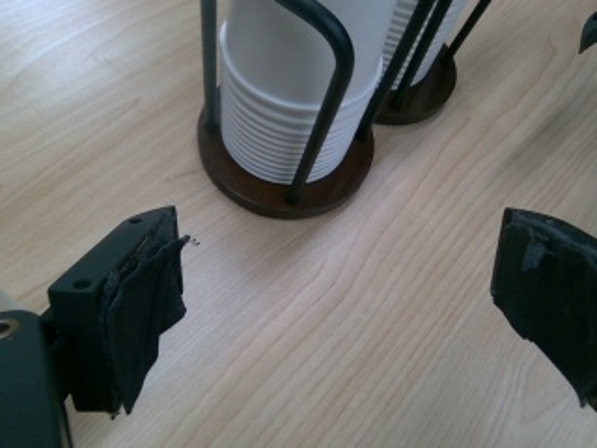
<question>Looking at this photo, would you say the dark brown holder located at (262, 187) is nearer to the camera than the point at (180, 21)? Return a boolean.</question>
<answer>true</answer>
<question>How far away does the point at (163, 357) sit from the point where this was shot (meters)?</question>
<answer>0.191 meters</answer>
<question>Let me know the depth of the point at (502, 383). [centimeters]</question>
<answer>21.0 centimeters</answer>
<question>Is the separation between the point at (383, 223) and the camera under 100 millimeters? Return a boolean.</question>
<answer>false</answer>
